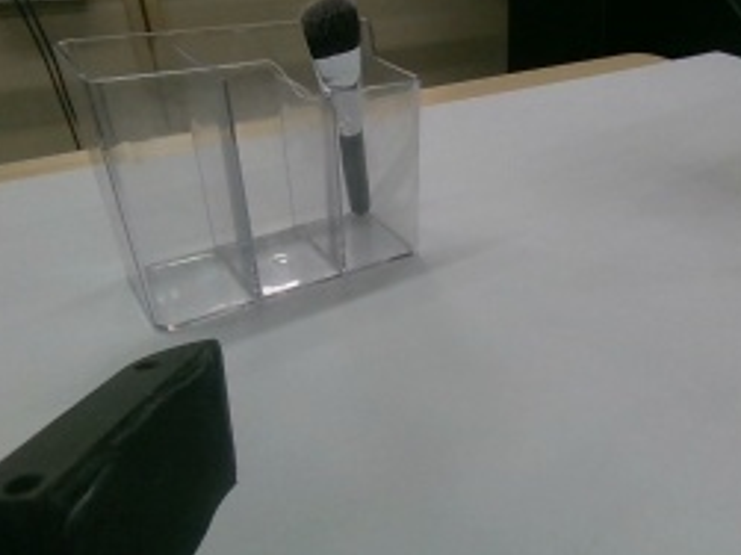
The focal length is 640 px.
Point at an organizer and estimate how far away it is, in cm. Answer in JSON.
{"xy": [205, 110], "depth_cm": 22.5}
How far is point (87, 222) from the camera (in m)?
0.33
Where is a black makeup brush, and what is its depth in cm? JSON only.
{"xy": [332, 16], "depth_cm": 22.3}
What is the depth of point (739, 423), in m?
0.23
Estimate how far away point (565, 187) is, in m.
0.40
